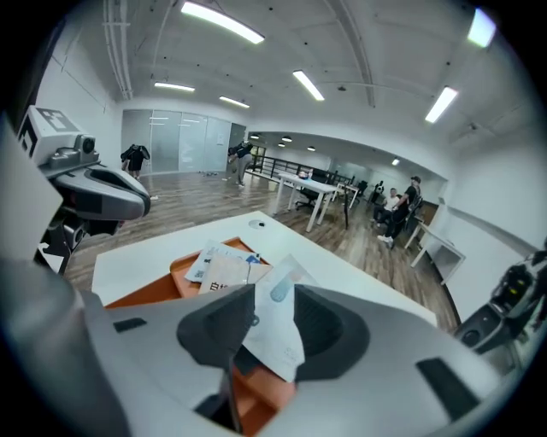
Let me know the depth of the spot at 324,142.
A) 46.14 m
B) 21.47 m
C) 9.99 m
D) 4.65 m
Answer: D) 4.65 m
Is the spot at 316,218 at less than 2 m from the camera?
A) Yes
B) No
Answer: B) No
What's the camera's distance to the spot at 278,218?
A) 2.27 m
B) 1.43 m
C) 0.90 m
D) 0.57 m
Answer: A) 2.27 m
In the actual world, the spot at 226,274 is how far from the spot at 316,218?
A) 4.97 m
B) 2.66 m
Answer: B) 2.66 m
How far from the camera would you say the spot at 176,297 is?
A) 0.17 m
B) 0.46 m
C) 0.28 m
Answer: A) 0.17 m
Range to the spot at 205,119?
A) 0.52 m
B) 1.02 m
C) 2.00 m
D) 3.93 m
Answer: D) 3.93 m
